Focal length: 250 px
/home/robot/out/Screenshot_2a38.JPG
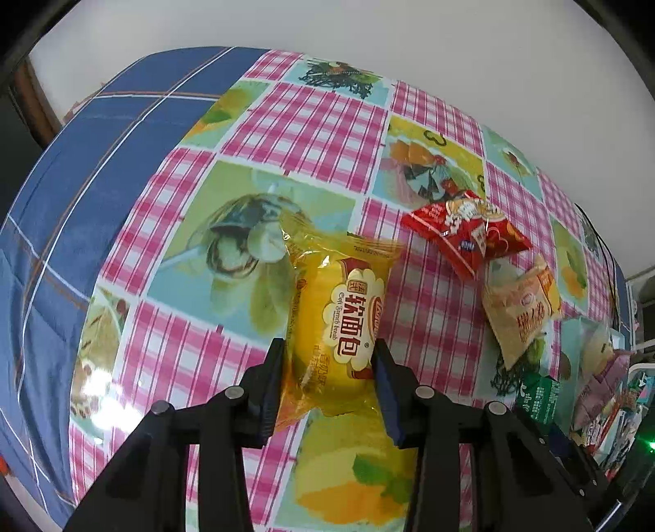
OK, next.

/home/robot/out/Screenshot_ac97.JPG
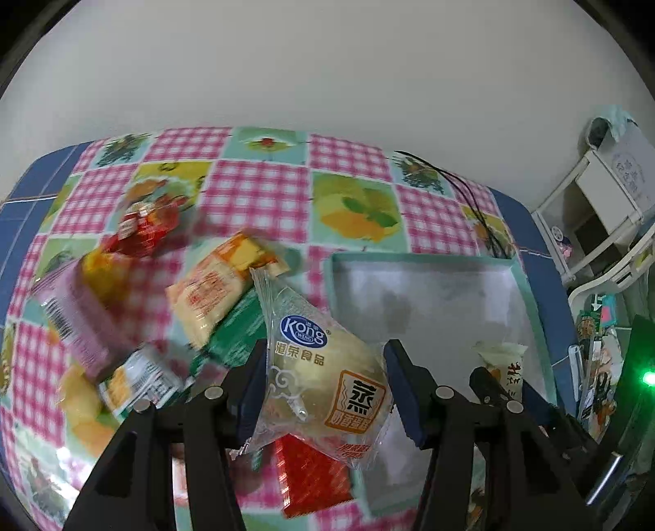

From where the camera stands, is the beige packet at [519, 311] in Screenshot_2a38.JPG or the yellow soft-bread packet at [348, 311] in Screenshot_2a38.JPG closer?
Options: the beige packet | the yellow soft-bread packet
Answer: the yellow soft-bread packet
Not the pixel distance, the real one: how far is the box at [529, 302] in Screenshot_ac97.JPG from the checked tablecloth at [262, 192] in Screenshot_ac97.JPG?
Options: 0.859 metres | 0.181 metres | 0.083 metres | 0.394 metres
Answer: 0.394 metres
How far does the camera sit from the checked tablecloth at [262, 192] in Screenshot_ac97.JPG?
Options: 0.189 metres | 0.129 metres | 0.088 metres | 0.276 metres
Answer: 0.276 metres
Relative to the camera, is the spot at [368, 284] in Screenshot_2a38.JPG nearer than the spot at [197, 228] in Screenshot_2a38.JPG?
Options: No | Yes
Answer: Yes
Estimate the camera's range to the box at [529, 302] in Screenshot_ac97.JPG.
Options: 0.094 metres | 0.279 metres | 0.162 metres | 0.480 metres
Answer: 0.279 metres
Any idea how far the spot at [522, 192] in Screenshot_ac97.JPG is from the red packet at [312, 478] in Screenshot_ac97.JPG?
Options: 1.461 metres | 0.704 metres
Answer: 0.704 metres
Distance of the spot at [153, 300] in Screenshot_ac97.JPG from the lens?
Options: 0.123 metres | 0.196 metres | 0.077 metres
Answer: 0.196 metres
